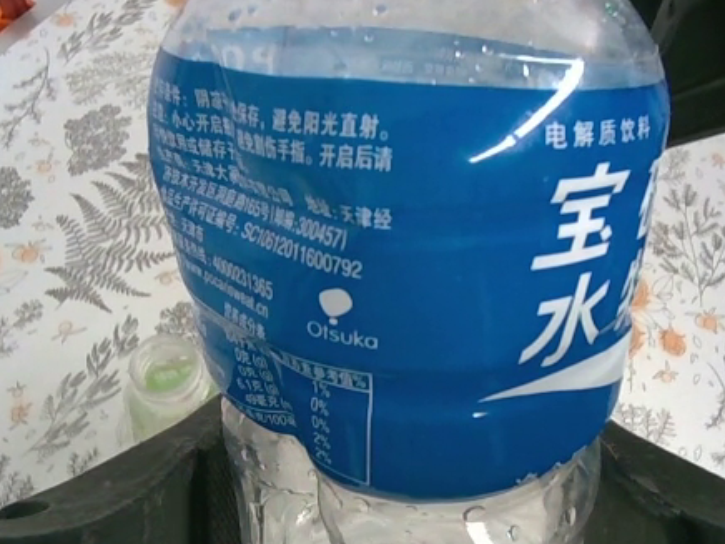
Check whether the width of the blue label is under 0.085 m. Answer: yes
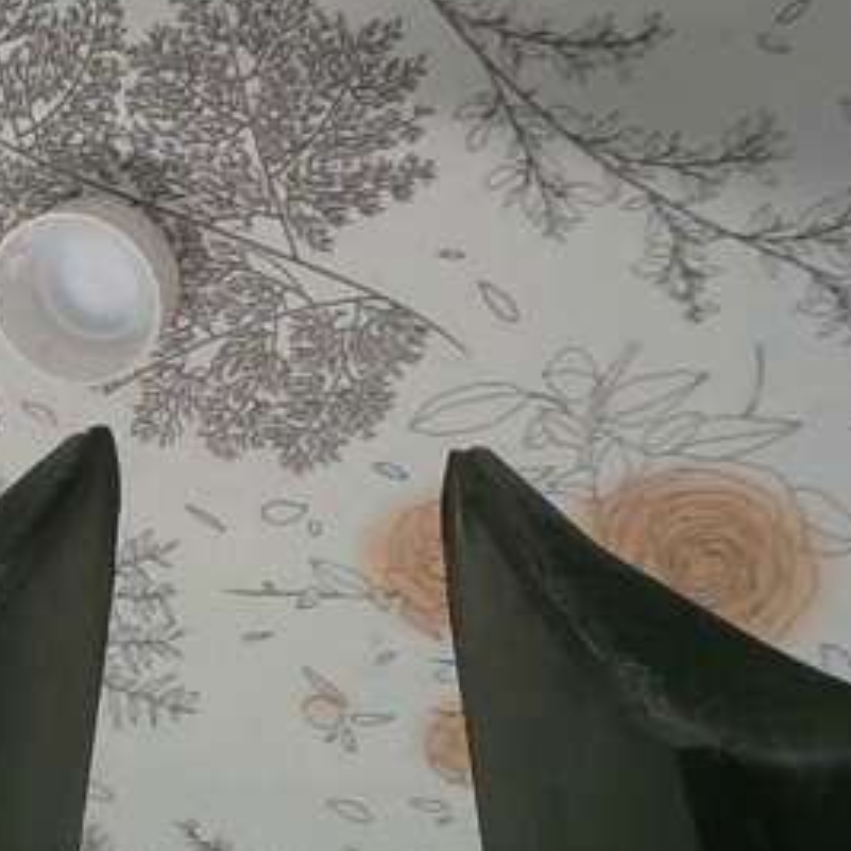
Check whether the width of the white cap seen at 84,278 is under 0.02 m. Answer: no
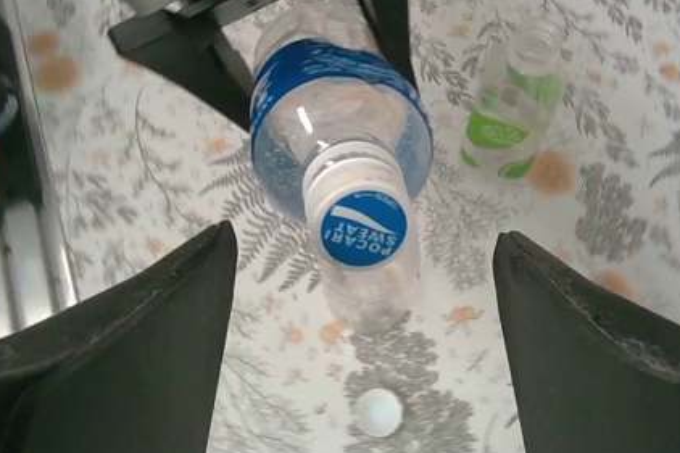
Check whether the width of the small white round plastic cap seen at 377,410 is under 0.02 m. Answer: no
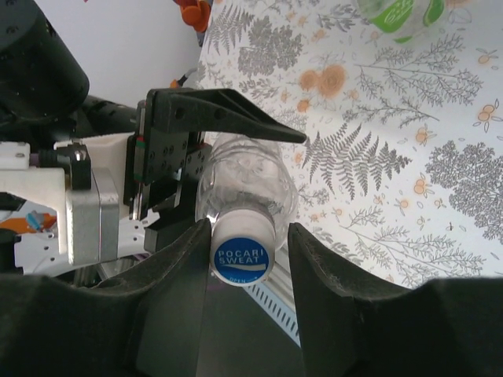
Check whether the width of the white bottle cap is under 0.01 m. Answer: no
